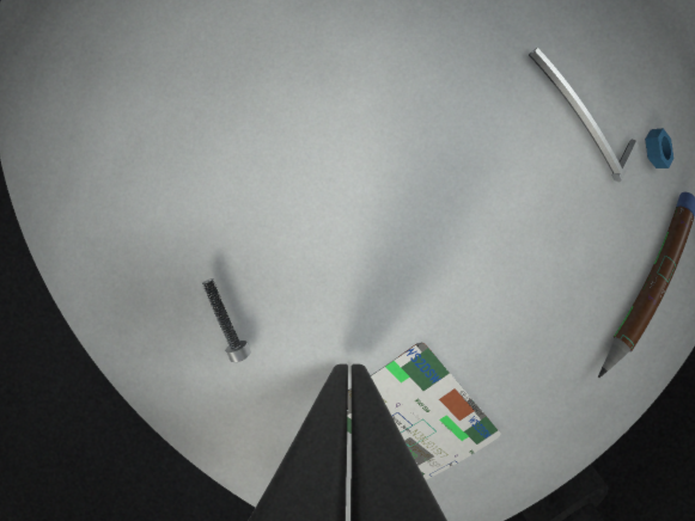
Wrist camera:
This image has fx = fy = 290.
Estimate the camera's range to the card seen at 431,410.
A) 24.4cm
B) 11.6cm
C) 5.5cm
B)

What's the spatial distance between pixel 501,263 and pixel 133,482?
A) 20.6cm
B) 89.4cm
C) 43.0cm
C)

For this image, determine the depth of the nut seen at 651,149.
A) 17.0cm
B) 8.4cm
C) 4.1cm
B)

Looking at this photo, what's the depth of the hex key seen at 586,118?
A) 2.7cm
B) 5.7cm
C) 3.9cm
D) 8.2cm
D)

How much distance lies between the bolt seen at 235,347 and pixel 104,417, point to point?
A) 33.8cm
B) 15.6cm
A)

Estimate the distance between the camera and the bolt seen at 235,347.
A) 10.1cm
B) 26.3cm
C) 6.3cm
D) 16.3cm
A)

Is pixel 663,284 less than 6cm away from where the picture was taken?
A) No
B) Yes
A)

